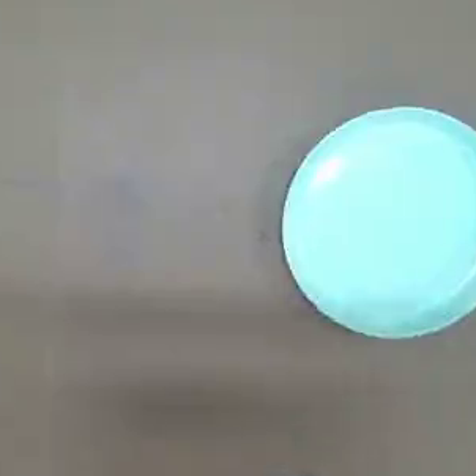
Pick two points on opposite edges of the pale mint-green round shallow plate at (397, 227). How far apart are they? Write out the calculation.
Real size ≈ 18.7 cm
Edge pixels: (347, 327), (452, 117)
Apparent size = √((452 - 347)² + (327 - 117)²) = 235 px
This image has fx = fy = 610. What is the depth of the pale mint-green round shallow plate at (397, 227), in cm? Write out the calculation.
Depth = focal length · real size / apparent size = 610 · 18.7 / 235 = 48.5 cm
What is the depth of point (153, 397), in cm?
54.0
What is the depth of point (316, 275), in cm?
51.0
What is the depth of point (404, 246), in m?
0.505
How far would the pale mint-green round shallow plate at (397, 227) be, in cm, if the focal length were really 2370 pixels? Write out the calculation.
Depth = focal length · real size / apparent size = 2370 · 18.7 / 235 = 188.6 cm
